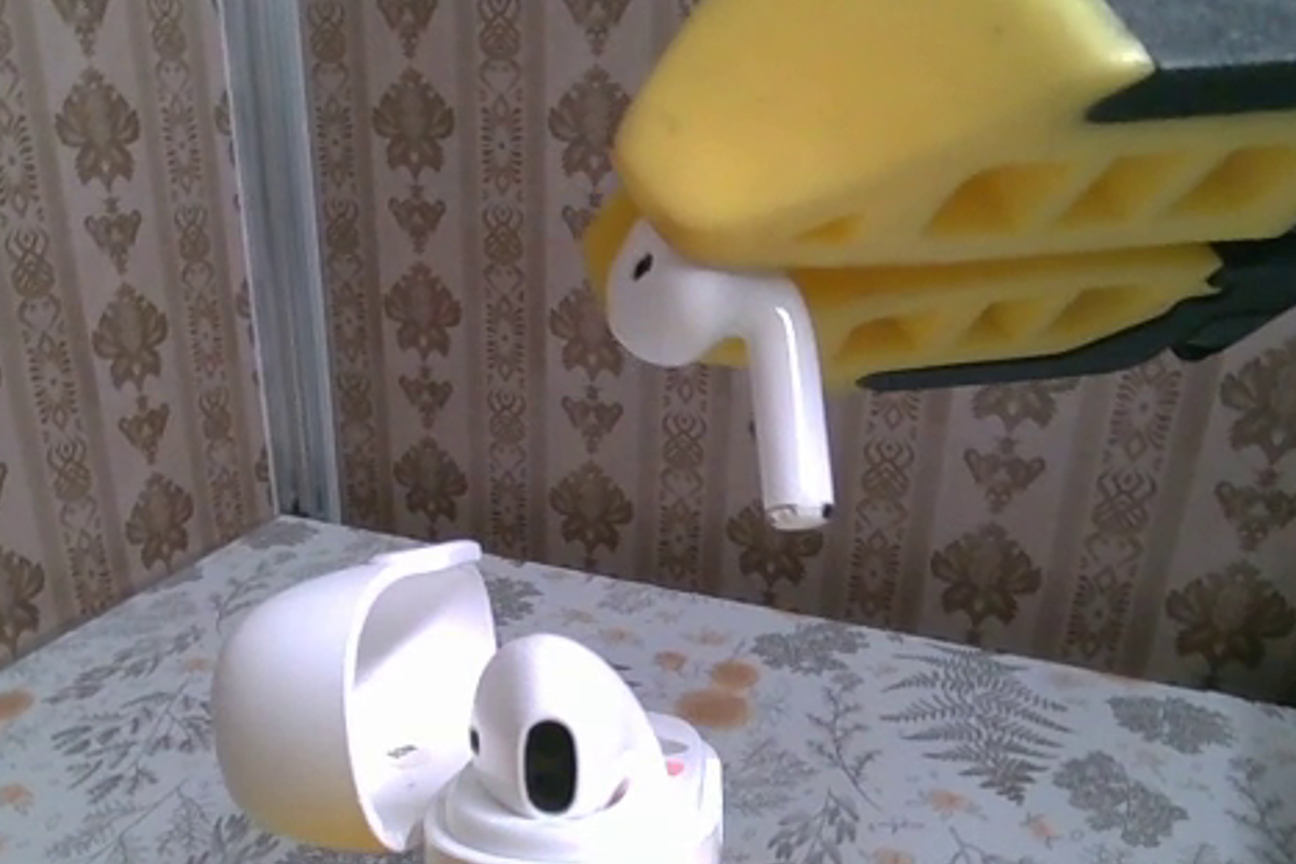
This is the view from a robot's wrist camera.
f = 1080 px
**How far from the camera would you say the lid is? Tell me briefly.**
7.0 cm or so.

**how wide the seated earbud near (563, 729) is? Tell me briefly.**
1.2 cm or so.

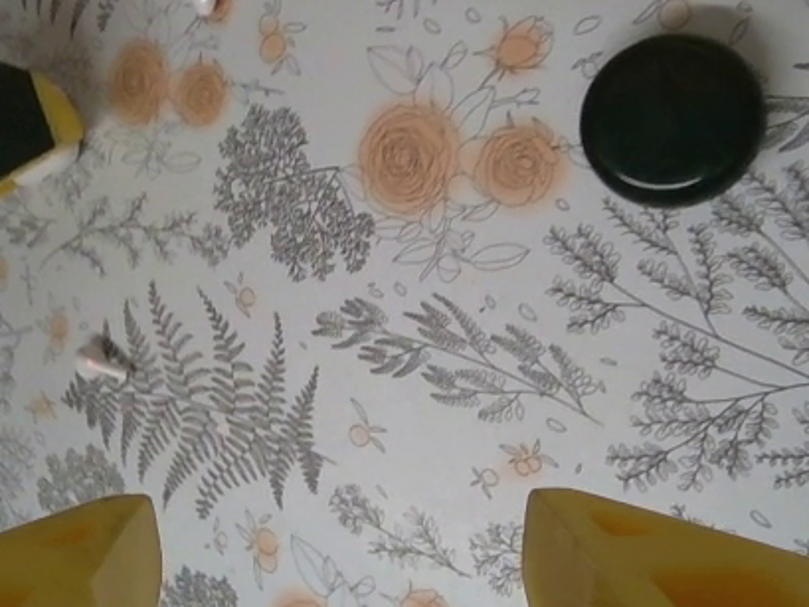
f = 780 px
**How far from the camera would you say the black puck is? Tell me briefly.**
21.0 cm or so.

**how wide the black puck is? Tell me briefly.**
4.8 cm or so.

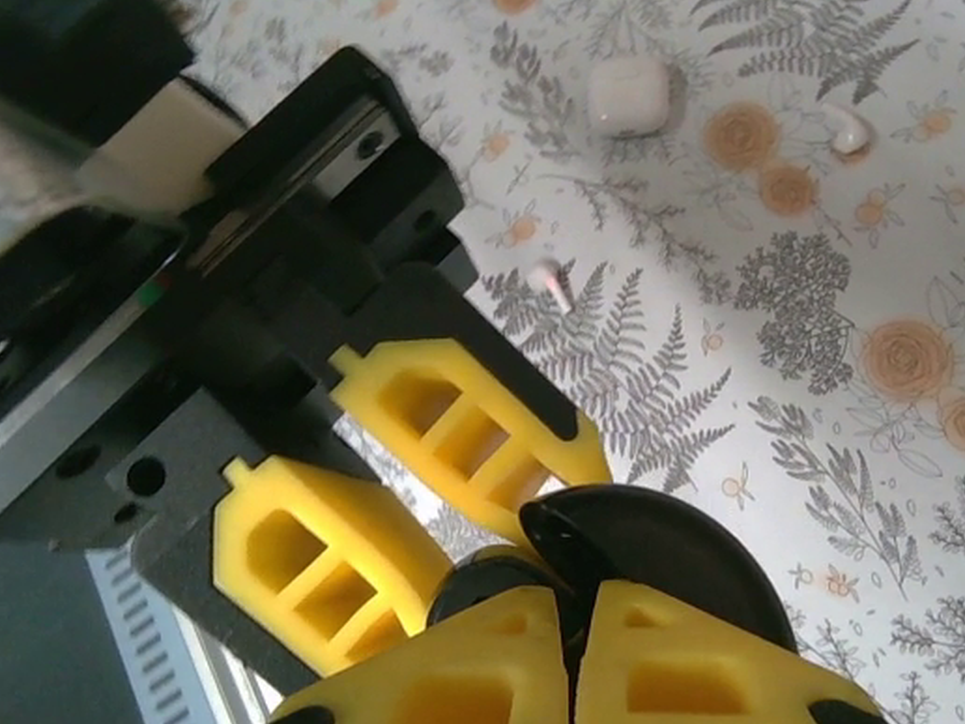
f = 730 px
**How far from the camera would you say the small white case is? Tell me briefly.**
40.1 cm or so.

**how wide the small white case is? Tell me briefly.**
4.5 cm or so.

